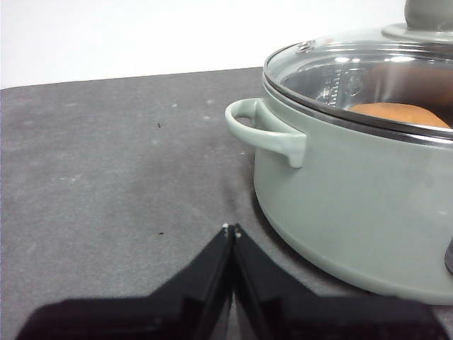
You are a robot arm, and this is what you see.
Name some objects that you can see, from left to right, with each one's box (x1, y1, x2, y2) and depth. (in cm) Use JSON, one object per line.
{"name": "light green pot", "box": [225, 91, 453, 305], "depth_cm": 18.9}
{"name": "orange food item", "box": [349, 102, 449, 128], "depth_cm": 27.6}

